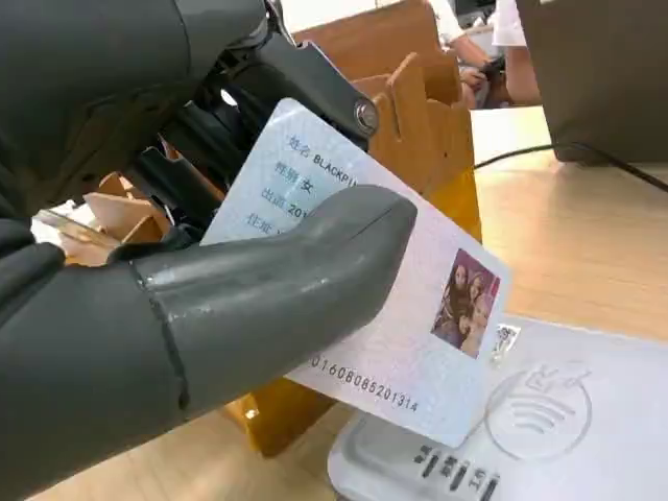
Question: Quick one: depth of the surface at 462,442? (Unit: centimeters) Reply in plain English.
Answer: Along the camera's viewing axis, the surface at 462,442 is 14.0 centimeters out.

Question: Pick the nearer of the surface at 422,180 and the surface at 458,451. Reply in plain English.
Answer: Between the surface at 422,180 and the surface at 458,451, the one more in the foreground is the surface at 458,451.

Question: What's the range from the camera to the surface at 418,30? (Unit: centimeters) Reply in plain English.
Answer: The depth of the surface at 418,30 is 23.9 centimeters.

Question: How much distance separates the camera from the surface at 487,399? (Unit: centimeters) Reply in plain English.
Answer: Along the camera's viewing axis, the surface at 487,399 is 14.8 centimeters out.

Question: Can you tell how far the surface at 430,184 is from the camera? (Unit: centimeters) Reply in plain English.
Answer: The distance between the camera and the surface at 430,184 comes out to 22.7 centimeters.

Question: How distant is the surface at 458,451 from the surface at 418,30? (Unit: centimeters) Reply in plain English.
Answer: The straight-line distance between the surface at 418,30 and the surface at 458,451 is 20.6 centimeters.

